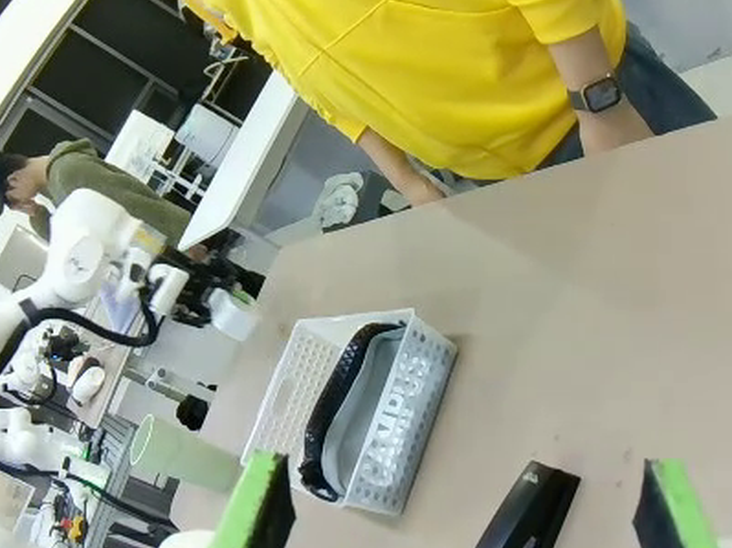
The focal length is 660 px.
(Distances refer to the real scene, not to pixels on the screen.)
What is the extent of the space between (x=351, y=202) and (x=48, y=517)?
73.47 inches

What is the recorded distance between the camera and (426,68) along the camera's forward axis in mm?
733

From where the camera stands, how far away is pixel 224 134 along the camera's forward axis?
476.6cm

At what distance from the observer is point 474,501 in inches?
22.82

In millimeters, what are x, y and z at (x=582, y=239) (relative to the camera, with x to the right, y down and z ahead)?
(212, -34, 628)

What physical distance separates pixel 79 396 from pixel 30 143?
265.6 centimetres

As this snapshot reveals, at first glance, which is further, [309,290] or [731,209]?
[309,290]

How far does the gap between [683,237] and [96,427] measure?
9.000 feet

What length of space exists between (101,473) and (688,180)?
8.109 feet

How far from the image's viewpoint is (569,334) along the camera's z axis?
1.908 feet

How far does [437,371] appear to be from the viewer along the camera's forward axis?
27.52 inches

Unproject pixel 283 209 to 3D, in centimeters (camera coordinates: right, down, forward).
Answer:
(-43.8, -33.7, 348.5)

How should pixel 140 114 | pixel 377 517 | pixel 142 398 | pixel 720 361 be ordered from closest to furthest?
pixel 720 361 → pixel 377 517 → pixel 142 398 → pixel 140 114

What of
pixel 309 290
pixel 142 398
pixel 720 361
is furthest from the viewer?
pixel 142 398

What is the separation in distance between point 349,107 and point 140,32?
4.487 m

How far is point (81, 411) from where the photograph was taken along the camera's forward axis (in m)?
2.747

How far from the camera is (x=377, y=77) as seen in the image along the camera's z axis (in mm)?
764

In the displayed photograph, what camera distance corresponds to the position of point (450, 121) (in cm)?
79.6

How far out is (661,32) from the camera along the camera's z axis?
199.9 cm

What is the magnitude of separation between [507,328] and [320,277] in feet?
1.731

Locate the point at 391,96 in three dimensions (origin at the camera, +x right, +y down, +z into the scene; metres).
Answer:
(0.029, -0.216, 0.789)

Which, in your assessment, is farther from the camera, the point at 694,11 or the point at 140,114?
the point at 140,114

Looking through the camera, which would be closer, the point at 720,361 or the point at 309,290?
the point at 720,361
